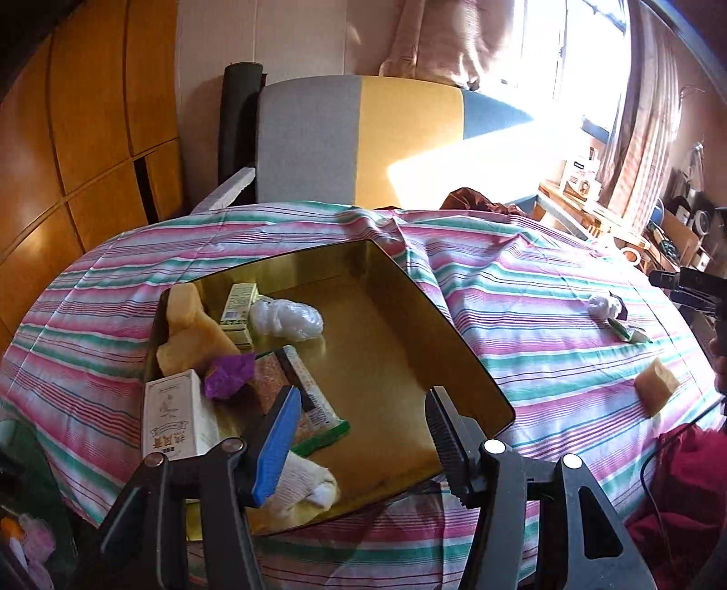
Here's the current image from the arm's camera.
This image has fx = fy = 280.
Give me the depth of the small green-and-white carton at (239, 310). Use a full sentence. The range from the camera to the small green-and-white carton at (239, 310) is 28.0cm.
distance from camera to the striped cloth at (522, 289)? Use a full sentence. From the viewpoint of this photo, the striped cloth at (522, 289) is 38.9cm away.
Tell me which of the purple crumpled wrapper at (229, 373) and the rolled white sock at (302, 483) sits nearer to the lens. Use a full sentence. Of the purple crumpled wrapper at (229, 373) and the rolled white sock at (302, 483), the lower depth value goes to the rolled white sock.
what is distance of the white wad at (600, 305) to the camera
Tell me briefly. The depth at the white wad at (600, 305) is 35.3cm.
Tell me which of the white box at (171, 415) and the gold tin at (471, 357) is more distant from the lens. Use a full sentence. Of the white box at (171, 415) and the gold tin at (471, 357), the one sitting further away is the gold tin.
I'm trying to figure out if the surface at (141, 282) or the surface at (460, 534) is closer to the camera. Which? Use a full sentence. Between the surface at (141, 282) and the surface at (460, 534), the one more in the foreground is the surface at (460, 534).
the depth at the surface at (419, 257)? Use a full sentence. The distance between the lens and the surface at (419, 257) is 39.1cm.
